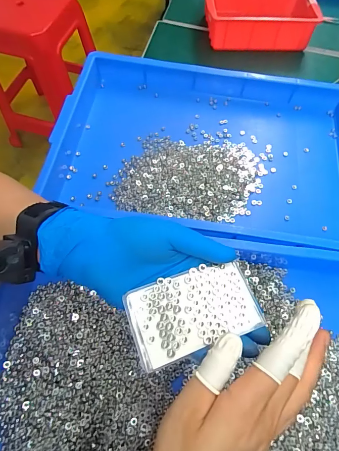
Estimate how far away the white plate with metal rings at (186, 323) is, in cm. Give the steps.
Edges: (131, 334), (249, 286)
True span ≈ 9.8 cm
Apparent span = √((249 − 131)² + (334 − 286)²) = 127 px
Focal length ≈ 320 px
Distance from the camera = focal length × true span ÷ apparent span = 320 × 9.8 ÷ 127 = 24.7 cm
